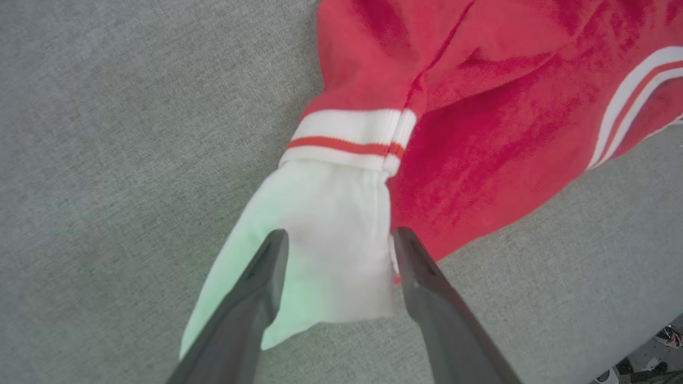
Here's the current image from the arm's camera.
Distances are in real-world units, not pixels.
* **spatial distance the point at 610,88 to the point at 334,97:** 6 inches
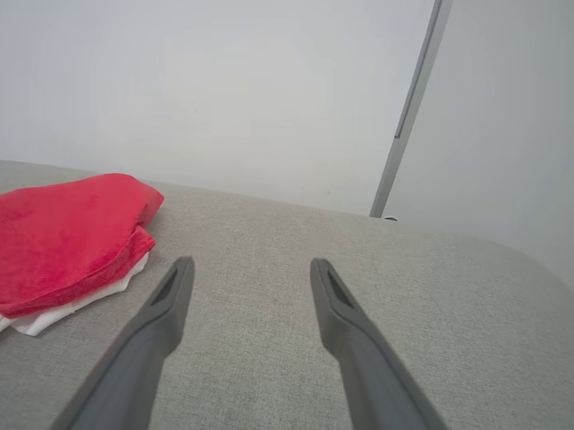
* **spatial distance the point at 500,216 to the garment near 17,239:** 34 inches
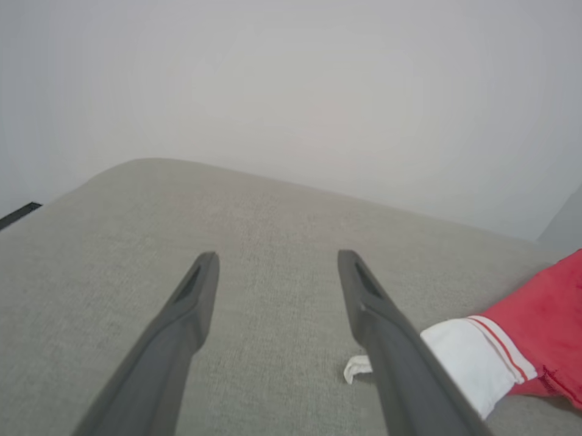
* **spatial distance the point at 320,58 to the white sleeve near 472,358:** 21 inches
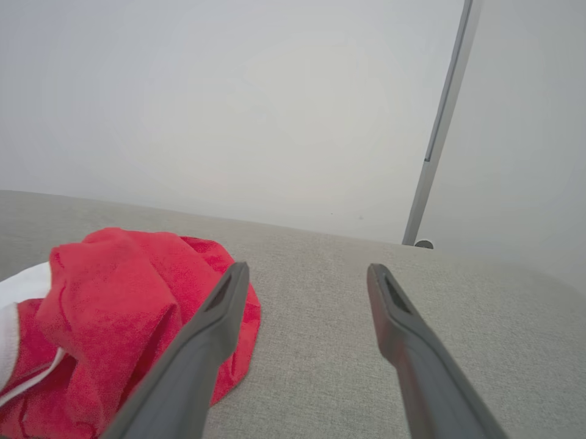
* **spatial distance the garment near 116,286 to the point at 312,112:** 19 inches
